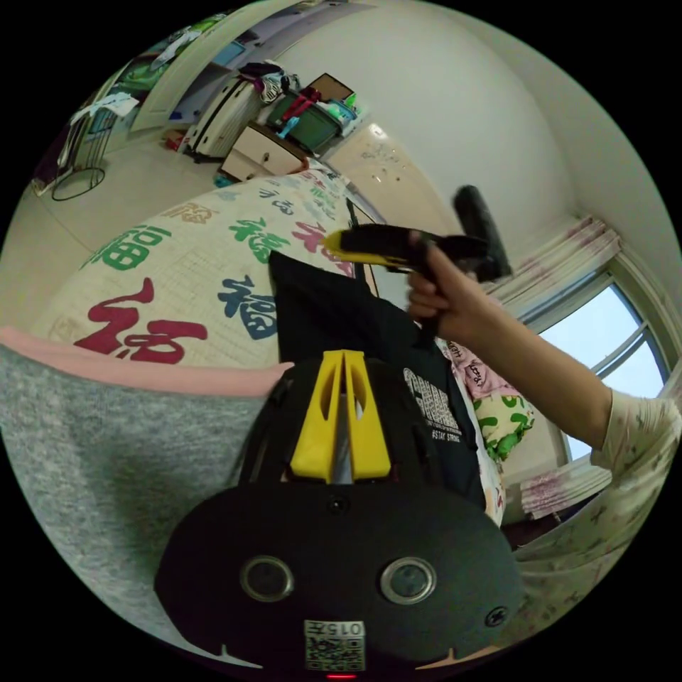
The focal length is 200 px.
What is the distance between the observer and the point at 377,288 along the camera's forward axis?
799 millimetres

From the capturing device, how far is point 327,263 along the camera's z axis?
0.580 m
